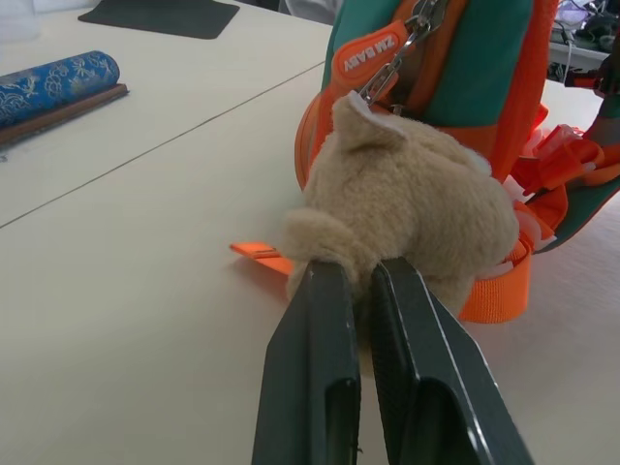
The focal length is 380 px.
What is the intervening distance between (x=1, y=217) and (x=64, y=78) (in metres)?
0.15

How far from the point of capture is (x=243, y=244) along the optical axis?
210 mm

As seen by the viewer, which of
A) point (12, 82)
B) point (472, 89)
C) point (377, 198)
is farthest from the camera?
point (12, 82)

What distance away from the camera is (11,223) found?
222 millimetres

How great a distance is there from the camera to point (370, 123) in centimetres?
9.5

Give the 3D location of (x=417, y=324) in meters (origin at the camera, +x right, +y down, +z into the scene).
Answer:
(0.019, 0.016, 0.066)

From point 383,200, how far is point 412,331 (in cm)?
3.8

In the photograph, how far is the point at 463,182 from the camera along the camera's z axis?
9.6cm

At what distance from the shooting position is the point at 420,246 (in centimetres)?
9.6

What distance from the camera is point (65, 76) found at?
316 mm

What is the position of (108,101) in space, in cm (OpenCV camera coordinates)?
(-18.5, -12.3, 34.9)

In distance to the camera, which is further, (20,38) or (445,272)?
(20,38)

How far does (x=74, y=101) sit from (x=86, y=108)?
11 mm

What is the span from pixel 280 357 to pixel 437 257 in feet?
0.17

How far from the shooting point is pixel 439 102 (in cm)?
13.6

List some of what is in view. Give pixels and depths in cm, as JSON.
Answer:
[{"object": "beige plush hamster", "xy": [411, 208], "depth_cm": 9.3}]

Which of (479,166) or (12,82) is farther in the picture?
(12,82)

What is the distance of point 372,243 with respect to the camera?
8.9 centimetres
